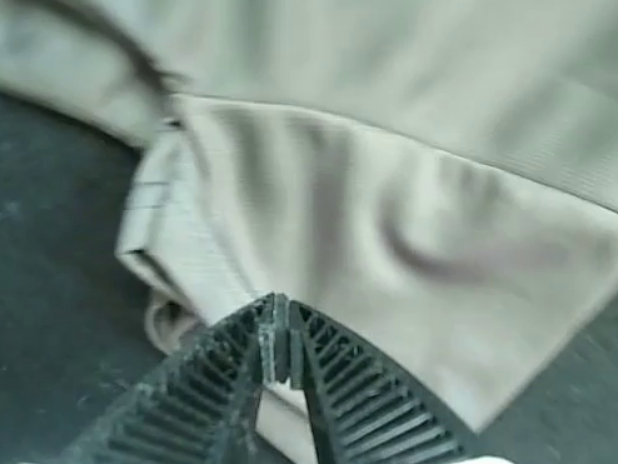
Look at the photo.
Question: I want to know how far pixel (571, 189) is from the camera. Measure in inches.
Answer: 6.4 inches

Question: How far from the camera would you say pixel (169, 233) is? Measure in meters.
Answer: 0.144 meters

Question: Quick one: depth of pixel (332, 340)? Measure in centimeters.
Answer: 11.6 centimeters

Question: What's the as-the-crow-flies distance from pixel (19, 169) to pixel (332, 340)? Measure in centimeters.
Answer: 10.6 centimeters

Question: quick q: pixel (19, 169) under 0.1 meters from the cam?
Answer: No

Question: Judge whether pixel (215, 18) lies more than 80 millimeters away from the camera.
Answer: Yes

